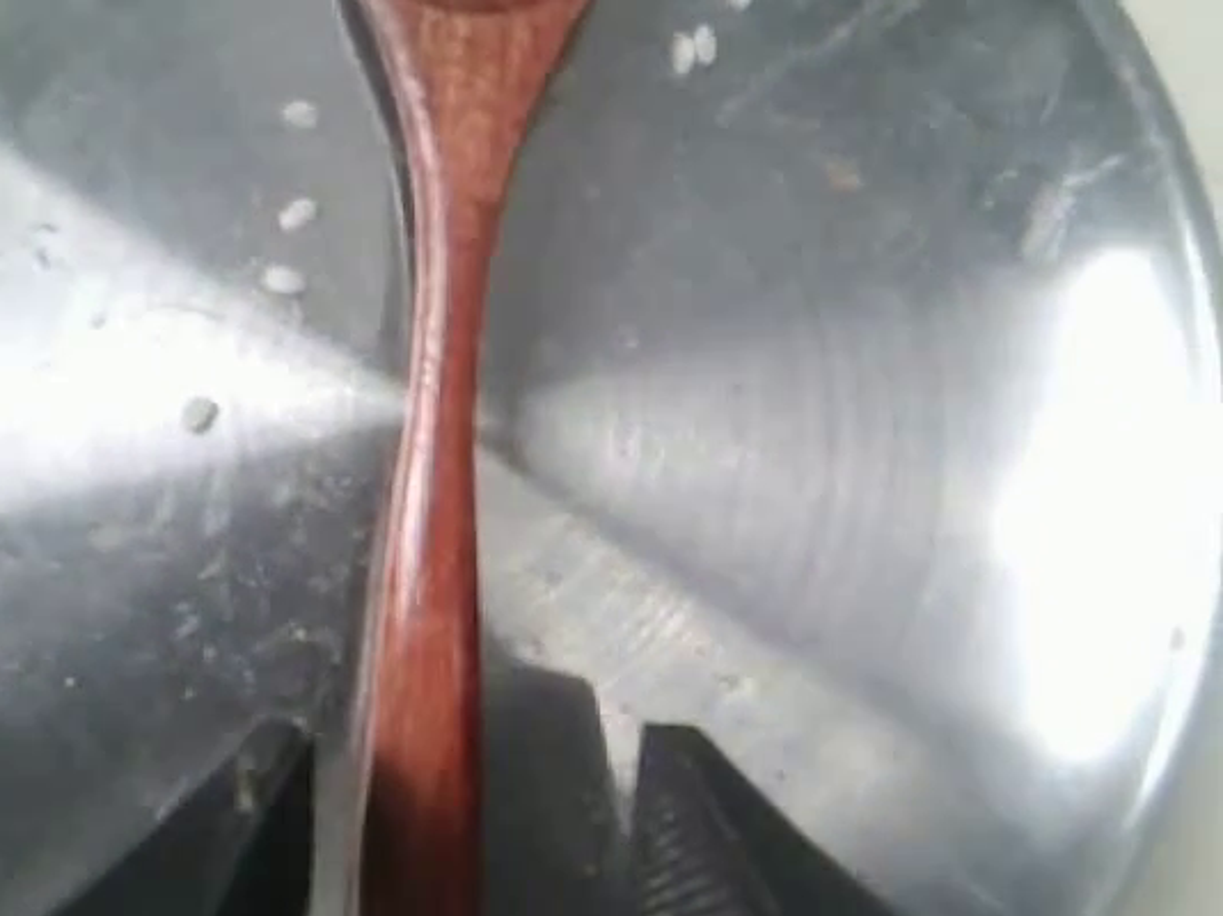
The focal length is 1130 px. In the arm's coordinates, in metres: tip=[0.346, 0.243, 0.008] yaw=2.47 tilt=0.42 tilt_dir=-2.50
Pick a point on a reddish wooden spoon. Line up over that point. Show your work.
Reddish wooden spoon: pixel (468, 62)
Where the gripper would land: (481, 801)
Offset right in the picture ≈ -0.002 m
Offset up in the picture ≈ 0.084 m
Picture right, in the arm's axes = (cos(yaw), sin(yaw)) = (cos(2.47), sin(2.47)) = (-0.783, 0.622)
Picture up, in the arm's axes = (-sin(yaw), cos(yaw)) = (-0.622, -0.783)
Move = offset right * picture right + offset up * picture up = -0.002 * (-0.783, 0.622) + 0.084 * (-0.622, -0.783) = (-0.051, -0.067) m
Goal = tip + move = (0.346, 0.243) + (-0.051, -0.067) = (0.295, 0.176) m
Length of the move = sqrt((-0.051)^2 + (-0.067)^2) = 0.084 m
Lined up before moving (within 0.02 m)? 0.084 >= 0.02, so no
